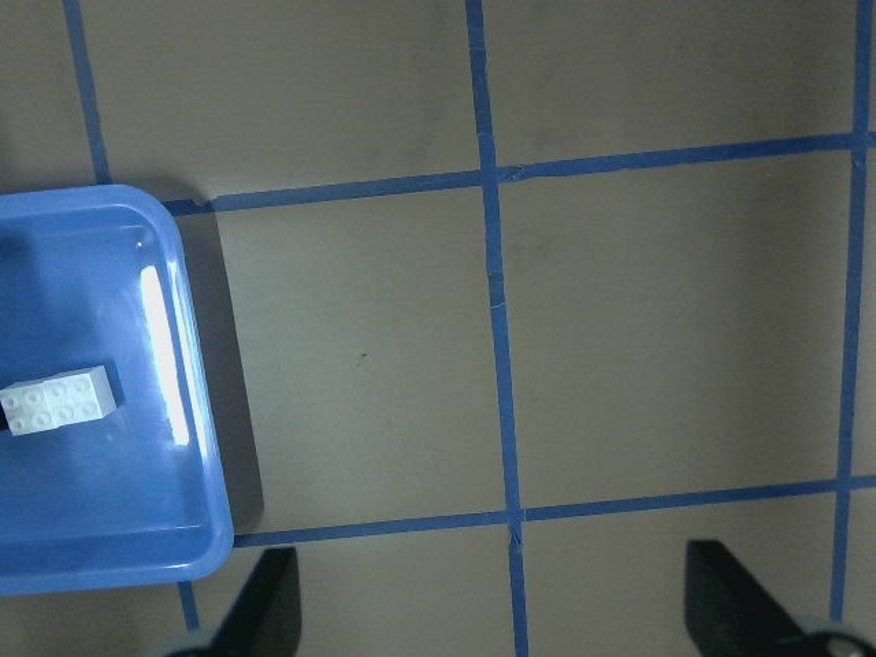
> How far to go forward till I'm level with the white block near <71, 397>?
about 25.2 centimeters
> Determine whether the white block near <71, 397> is positioned to the right of the gripper in the frame.
no
